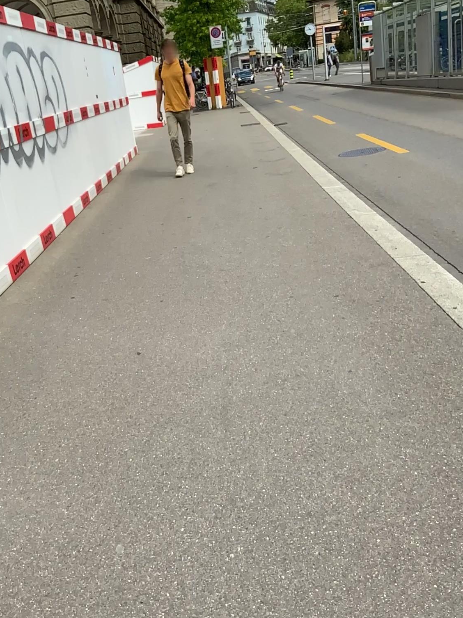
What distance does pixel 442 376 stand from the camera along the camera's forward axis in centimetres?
296

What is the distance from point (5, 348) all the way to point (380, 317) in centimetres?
216

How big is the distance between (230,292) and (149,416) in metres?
1.60

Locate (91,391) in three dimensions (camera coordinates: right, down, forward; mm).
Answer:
(-674, 397, 3130)

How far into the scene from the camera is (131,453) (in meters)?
2.59

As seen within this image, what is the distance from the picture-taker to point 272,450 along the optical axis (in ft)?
8.28

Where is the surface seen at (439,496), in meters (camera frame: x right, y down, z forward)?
(0.68, 0.61, 2.17)

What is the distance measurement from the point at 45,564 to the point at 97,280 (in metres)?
3.01

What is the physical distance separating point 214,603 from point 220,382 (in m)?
1.38

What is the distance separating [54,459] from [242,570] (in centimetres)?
101

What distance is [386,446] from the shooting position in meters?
2.47

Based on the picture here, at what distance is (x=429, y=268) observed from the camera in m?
4.43

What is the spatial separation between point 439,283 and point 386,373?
4.43 ft

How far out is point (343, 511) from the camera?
7.01 feet

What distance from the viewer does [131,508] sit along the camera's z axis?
2.26 m

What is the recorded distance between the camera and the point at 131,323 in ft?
13.0

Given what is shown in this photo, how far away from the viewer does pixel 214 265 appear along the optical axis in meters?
4.91

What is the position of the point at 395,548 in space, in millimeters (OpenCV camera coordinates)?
(488, 710, 1953)
